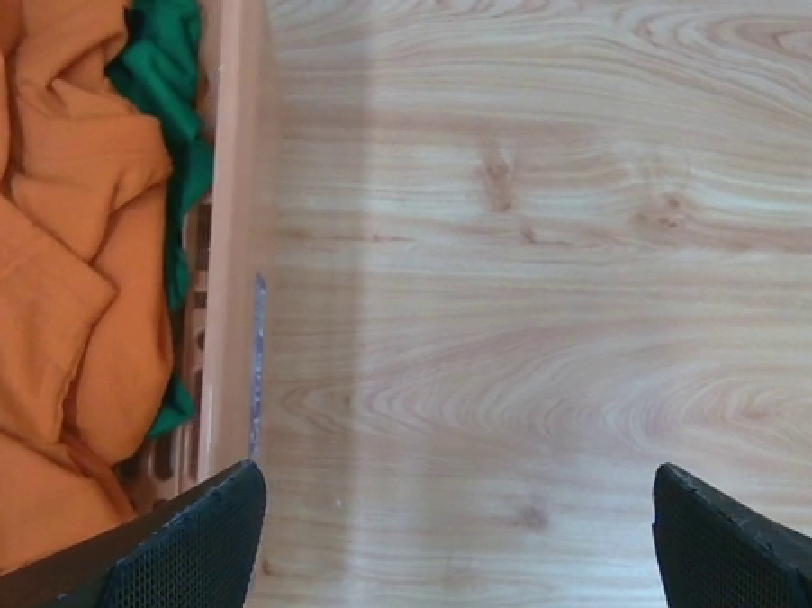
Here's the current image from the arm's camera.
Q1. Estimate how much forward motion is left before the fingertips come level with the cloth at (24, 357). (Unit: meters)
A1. 0.100 meters.

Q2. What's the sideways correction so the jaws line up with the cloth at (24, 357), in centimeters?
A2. Left 16.7 centimeters.

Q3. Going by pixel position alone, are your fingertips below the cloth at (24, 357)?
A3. Yes.

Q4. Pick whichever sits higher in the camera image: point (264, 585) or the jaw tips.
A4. The jaw tips.

